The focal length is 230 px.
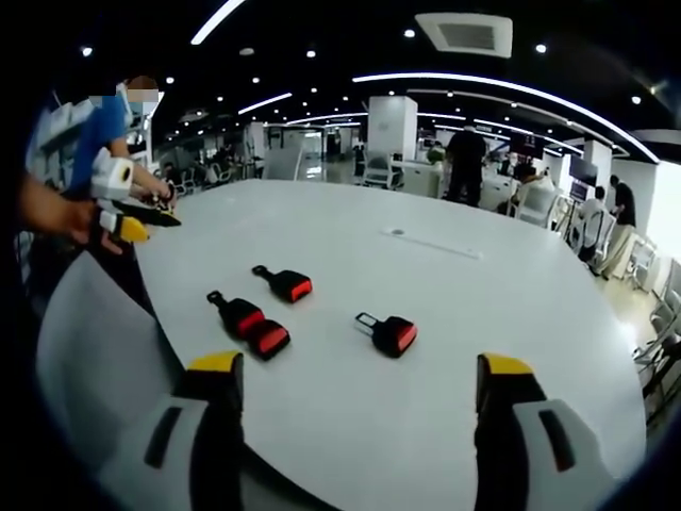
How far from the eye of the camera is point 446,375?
0.24 metres

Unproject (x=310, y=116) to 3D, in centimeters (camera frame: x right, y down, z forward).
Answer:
(-125.2, -432.7, 578.2)

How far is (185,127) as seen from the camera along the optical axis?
4101 mm

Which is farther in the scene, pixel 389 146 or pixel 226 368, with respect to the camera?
pixel 389 146

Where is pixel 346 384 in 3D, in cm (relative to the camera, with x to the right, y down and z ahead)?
(-0.6, 14.8, 23.4)

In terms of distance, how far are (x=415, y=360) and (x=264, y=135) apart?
6.96 m

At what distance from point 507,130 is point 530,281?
6.33m

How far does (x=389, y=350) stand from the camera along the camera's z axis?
27.6cm

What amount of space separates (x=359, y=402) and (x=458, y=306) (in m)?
0.25

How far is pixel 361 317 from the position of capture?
339mm

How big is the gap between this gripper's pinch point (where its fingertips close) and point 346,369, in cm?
14.9

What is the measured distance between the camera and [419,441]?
6.50 inches

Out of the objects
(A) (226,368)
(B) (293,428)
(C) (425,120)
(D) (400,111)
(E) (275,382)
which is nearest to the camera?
(A) (226,368)

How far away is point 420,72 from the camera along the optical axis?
3.15 metres

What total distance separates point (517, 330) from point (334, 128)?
6.62 m

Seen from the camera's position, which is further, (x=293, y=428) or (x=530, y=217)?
(x=530, y=217)

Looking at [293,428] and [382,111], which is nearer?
[293,428]

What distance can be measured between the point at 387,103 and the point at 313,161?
2.52 meters

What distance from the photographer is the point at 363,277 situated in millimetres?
442

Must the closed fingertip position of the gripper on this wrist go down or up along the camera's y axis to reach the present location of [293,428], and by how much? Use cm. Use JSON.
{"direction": "down", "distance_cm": 11.5}

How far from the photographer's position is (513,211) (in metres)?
2.08

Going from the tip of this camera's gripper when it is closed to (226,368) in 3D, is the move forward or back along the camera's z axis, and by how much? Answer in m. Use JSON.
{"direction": "back", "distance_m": 0.044}

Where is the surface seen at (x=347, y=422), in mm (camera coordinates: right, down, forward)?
(-4, 171, 191)

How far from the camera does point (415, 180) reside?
3138 millimetres

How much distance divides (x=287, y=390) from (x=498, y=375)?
0.23 meters

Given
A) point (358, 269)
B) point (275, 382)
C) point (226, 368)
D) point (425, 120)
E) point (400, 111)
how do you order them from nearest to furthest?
point (226, 368) < point (275, 382) < point (358, 269) < point (400, 111) < point (425, 120)

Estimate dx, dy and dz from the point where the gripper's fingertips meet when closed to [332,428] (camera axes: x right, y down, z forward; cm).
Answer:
(-2.3, 11.4, 5.8)
